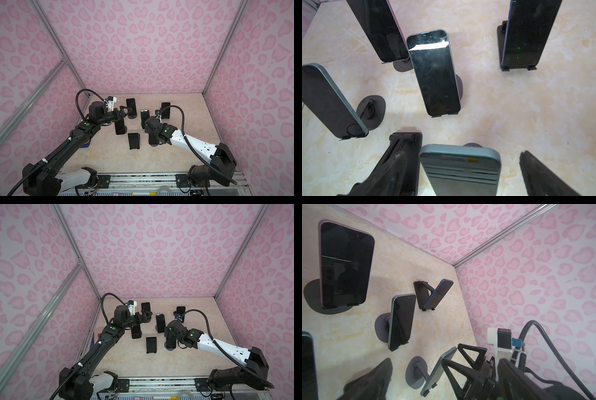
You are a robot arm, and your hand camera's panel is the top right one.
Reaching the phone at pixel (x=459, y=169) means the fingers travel 0 centimeters left, 2 centimeters down and 0 centimeters forward.
